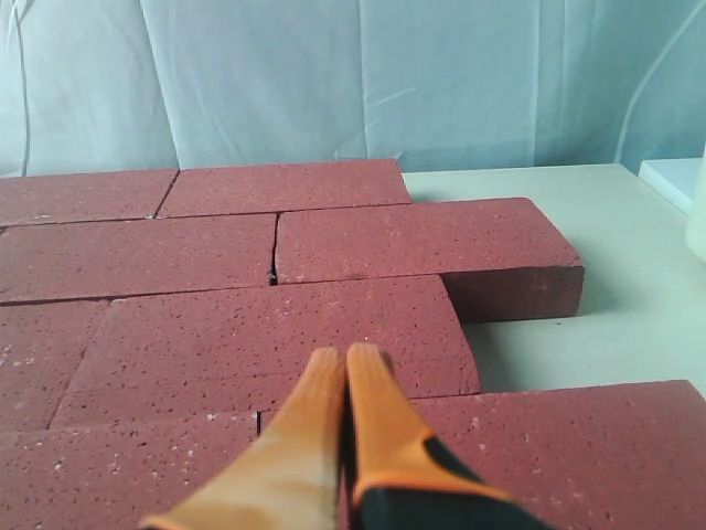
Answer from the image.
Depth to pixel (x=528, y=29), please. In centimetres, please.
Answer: 62.9cm from the camera.
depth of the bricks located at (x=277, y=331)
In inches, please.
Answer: About 13.8in.
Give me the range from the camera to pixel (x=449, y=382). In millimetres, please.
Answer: Depth: 307mm.
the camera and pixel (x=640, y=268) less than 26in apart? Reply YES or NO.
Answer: YES
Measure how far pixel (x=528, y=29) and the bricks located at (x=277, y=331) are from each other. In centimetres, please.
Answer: approx 48.1cm
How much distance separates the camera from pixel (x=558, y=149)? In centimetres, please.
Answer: About 69.9cm.
